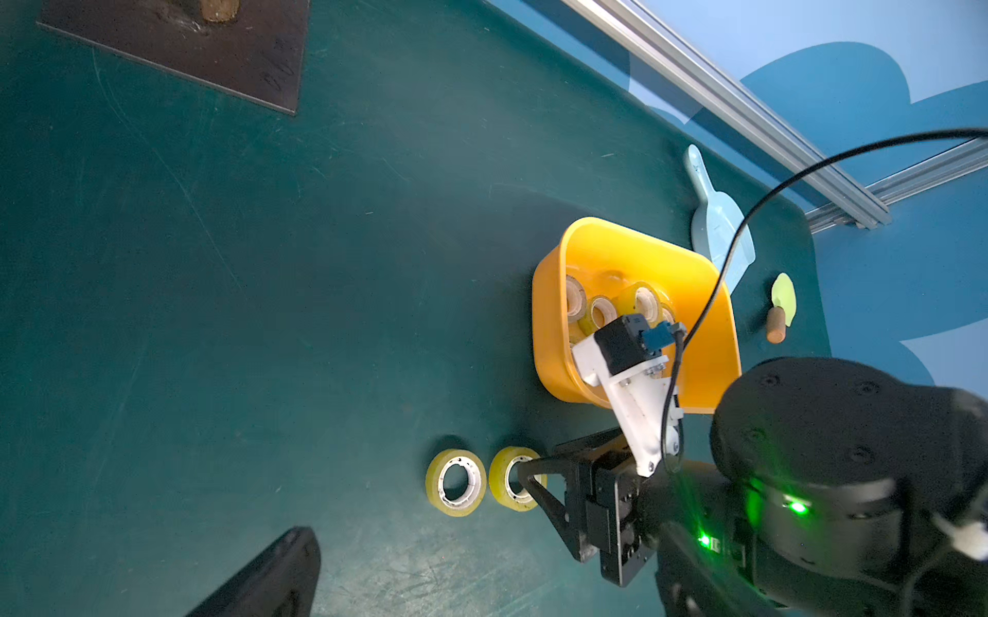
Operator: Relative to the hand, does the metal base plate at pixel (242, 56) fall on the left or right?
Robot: Left.
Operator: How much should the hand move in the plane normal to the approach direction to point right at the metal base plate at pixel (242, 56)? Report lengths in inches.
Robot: Left: 7.4 in and up: 5.6 in.
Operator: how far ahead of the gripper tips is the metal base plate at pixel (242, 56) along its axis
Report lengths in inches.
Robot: 10.2 in.
